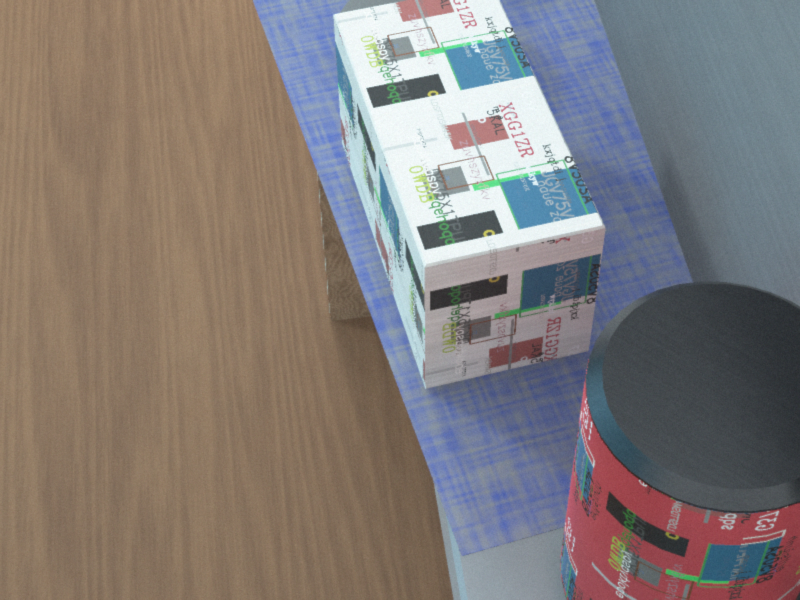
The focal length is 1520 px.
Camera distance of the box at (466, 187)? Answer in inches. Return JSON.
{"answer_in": 19.7}
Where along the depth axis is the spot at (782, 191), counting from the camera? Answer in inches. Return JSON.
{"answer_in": 17.8}
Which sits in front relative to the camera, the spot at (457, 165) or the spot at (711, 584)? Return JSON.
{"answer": "spot at (711, 584)"}
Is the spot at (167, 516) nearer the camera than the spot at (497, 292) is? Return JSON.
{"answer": false}
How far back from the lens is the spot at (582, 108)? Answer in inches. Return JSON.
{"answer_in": 24.3}
